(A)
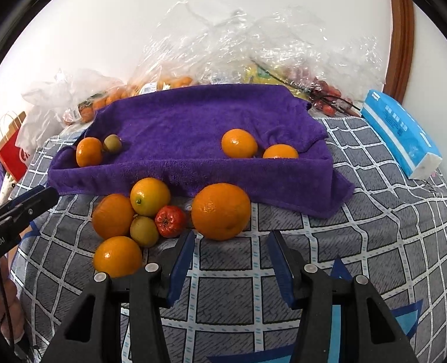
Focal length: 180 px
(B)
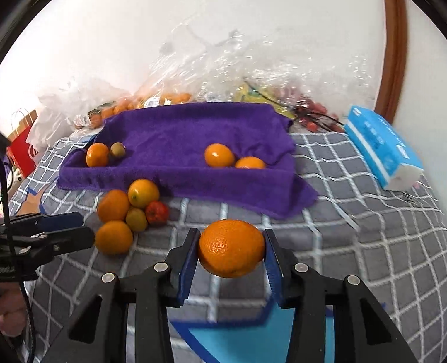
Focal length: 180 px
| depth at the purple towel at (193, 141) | 0.281 m |
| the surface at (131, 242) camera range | 0.147 m |
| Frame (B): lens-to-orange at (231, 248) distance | 0.092 m |
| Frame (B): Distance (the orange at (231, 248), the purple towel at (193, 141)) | 0.220 m |
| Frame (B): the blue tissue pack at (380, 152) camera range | 0.184 m |
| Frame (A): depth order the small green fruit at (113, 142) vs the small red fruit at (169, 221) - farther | the small green fruit |
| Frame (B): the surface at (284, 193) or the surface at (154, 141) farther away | the surface at (154, 141) |
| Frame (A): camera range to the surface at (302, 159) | 0.132 m |
